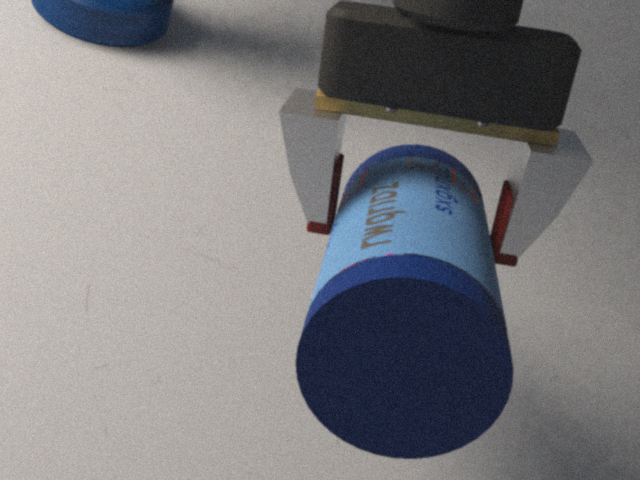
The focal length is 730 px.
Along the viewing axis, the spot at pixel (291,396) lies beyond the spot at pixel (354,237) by 0.133 m.
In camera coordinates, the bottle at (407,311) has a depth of 0.214 m.
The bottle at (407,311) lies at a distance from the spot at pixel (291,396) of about 0.182 m.
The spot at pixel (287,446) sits 0.359 m from the camera.
